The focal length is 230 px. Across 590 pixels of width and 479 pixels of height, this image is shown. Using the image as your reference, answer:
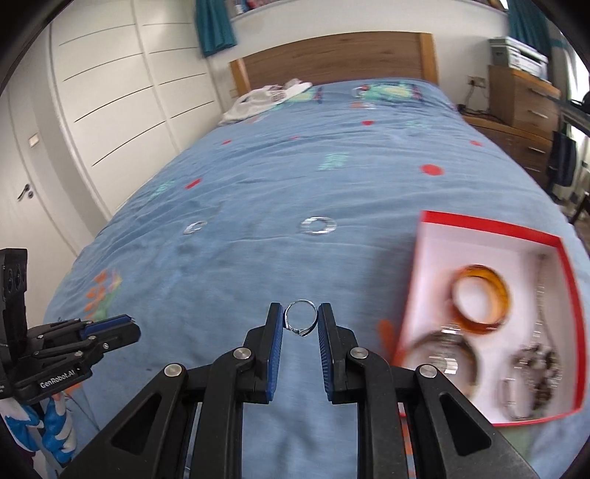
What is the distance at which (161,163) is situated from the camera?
4.019 feet

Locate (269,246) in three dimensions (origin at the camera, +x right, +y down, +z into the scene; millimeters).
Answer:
(-39, -7, 287)

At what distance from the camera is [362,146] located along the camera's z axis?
1.586 feet

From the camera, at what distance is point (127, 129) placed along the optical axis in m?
0.911

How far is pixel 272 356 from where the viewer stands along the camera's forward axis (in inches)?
3.01

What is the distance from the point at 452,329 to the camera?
0.514 ft

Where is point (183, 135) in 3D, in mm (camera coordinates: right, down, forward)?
(-867, -861, 1361)

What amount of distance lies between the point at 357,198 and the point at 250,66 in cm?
178.2

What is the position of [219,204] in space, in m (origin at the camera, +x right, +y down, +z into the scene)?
(-0.150, -0.087, 0.398)

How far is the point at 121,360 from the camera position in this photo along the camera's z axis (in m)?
0.209

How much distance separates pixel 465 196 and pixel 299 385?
34.1cm

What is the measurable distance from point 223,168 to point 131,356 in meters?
0.490

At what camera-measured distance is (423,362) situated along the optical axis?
15.1 centimetres

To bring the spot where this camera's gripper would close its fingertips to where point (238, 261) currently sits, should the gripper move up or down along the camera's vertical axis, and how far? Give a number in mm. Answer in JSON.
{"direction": "up", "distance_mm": 25}

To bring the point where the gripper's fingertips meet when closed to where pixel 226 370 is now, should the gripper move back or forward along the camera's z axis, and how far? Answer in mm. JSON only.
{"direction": "back", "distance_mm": 66}

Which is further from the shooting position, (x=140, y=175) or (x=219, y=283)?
(x=140, y=175)

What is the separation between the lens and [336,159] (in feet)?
1.478

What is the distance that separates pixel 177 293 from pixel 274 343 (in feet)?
0.789

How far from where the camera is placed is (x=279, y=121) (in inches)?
34.13

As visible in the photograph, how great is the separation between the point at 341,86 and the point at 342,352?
1.427 meters

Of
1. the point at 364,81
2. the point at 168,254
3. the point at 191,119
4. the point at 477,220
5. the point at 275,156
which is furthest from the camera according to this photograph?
the point at 191,119

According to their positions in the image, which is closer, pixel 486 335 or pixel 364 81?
pixel 486 335

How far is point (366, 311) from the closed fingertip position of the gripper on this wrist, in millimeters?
91

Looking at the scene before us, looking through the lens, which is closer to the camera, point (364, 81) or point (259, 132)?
point (259, 132)

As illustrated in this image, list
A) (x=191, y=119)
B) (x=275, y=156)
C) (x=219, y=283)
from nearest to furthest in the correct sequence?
(x=219, y=283)
(x=275, y=156)
(x=191, y=119)

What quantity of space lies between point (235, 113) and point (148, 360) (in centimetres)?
147.2

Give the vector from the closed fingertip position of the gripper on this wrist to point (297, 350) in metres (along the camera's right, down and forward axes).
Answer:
(-0.004, 0.049, 0.054)
